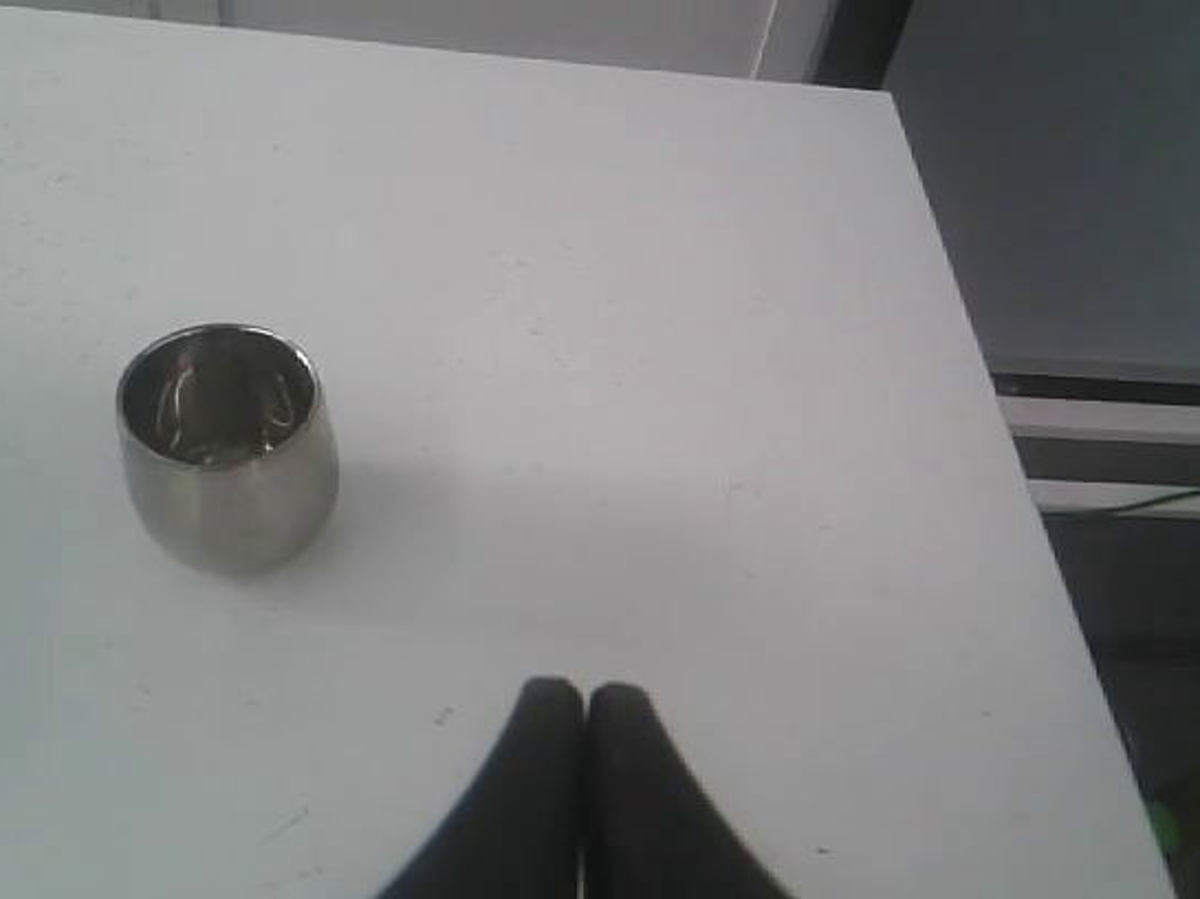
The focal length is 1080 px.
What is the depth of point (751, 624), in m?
0.433
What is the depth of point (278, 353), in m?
0.398
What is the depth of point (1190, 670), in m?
1.419
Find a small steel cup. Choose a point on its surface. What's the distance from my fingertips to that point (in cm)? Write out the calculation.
Where the fingertips would meet: pixel (582, 771), depth ≈ 12.0 cm
Small steel cup: pixel (221, 406), depth ≈ 41.4 cm
Forward = object depth − fingertip depth = 41.4 − 12.0 = 29.4 cm
Right of the fingertips ≈ -13.9 cm
Down from the fingertips ≈ -6.1 cm
Total distance = √(forward² + right² + down²) = √(29.4² + (-13.9)² + (-6.1)²) = 33.1 cm
